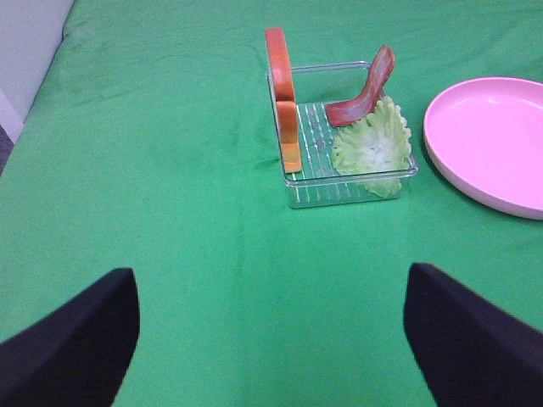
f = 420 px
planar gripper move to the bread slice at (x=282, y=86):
Right: 1.6 cm / up: 2.0 cm
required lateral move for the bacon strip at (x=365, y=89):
Right
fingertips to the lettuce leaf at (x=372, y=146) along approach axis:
36.8 cm
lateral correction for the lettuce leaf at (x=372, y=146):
Right
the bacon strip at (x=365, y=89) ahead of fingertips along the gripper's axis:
42.9 cm
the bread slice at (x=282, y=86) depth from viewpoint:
39.4 cm
